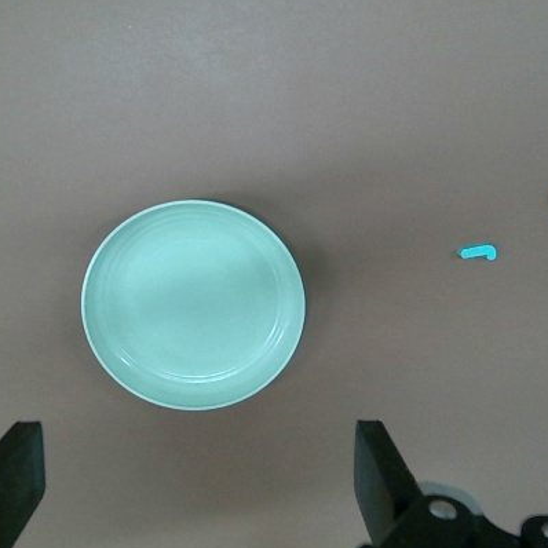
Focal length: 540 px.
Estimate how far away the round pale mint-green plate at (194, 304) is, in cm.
48.2
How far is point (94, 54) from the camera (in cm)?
44.9
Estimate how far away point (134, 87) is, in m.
0.456
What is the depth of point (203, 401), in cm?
50.1
